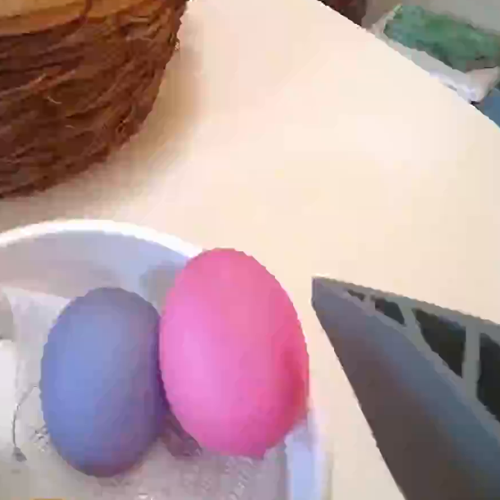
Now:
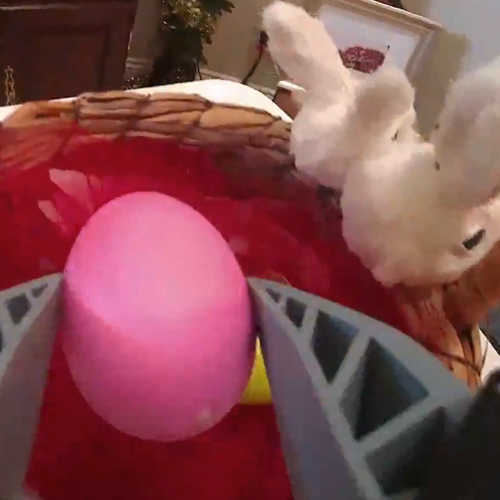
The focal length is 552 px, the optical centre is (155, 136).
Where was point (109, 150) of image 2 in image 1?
out of view
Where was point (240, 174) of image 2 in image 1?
out of view
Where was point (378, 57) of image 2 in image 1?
out of view
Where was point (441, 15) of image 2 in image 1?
out of view
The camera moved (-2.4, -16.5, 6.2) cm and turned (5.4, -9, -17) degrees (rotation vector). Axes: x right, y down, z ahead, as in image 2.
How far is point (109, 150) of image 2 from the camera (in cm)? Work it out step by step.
Match in image 1: out of view, so can't triangulate
Depth by eye ≈ 26.5 cm
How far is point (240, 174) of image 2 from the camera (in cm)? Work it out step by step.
Match in image 1: out of view, so can't triangulate
Depth by eye ≈ 27.8 cm
